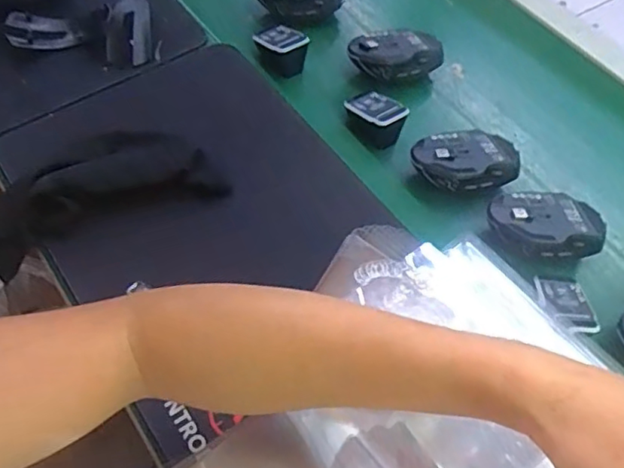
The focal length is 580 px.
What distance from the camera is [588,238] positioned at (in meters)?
0.556

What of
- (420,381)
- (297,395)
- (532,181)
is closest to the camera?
(420,381)

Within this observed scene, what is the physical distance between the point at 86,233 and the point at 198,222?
0.372ft

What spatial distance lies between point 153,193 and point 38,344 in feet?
0.954

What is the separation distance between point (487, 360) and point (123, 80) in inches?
22.87

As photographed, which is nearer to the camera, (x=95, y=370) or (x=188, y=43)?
(x=95, y=370)

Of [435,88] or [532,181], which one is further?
[435,88]

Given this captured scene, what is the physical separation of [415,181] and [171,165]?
10.43 inches

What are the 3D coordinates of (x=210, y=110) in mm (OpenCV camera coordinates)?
(-119, -144, 680)

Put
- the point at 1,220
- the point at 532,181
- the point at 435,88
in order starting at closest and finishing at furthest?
the point at 1,220 → the point at 532,181 → the point at 435,88

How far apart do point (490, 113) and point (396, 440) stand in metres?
0.487

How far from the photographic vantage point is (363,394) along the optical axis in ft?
0.972

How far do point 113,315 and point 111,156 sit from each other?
0.972 feet

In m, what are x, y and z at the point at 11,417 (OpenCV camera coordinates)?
(-0.152, 0.093, 0.289)

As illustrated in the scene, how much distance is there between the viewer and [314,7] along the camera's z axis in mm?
754

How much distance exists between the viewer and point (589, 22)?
80.1 cm

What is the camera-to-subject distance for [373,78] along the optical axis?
696 mm

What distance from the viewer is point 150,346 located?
1.071 ft

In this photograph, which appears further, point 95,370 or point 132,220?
point 132,220

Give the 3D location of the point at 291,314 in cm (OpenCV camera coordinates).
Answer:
(-1.1, 4.4, 31.3)

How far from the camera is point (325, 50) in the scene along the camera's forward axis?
769 mm

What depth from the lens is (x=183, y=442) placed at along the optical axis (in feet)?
1.558

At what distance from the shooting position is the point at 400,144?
643mm
